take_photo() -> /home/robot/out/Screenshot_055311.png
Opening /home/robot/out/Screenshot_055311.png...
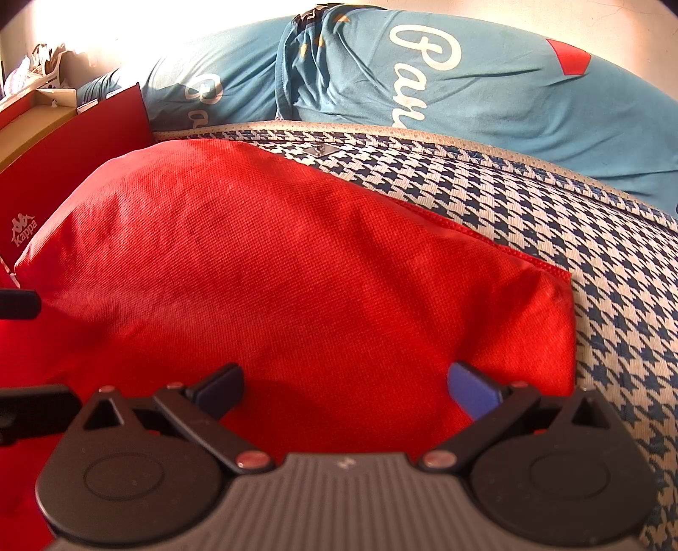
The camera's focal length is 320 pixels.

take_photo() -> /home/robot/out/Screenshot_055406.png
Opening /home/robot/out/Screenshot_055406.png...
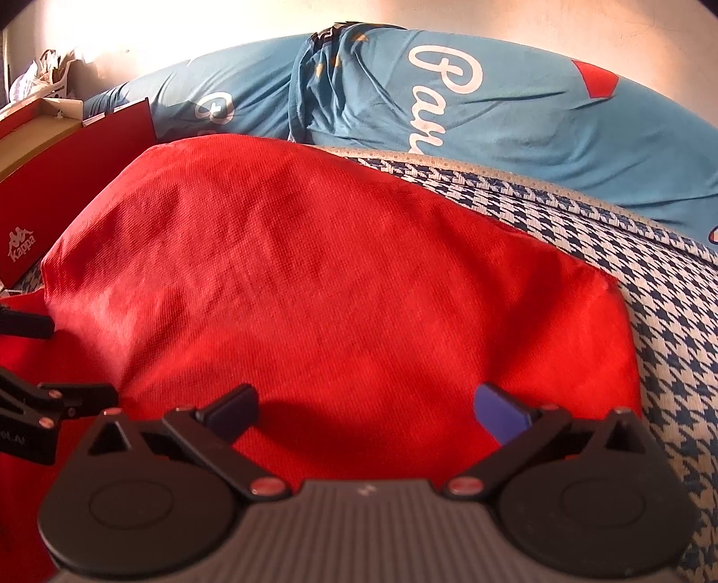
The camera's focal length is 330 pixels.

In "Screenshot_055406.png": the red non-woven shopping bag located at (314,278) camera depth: 183 mm
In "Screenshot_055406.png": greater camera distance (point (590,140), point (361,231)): point (590,140)
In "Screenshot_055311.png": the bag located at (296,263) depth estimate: 163 mm
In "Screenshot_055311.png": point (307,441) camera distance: 130 mm
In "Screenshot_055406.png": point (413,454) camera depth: 134 mm
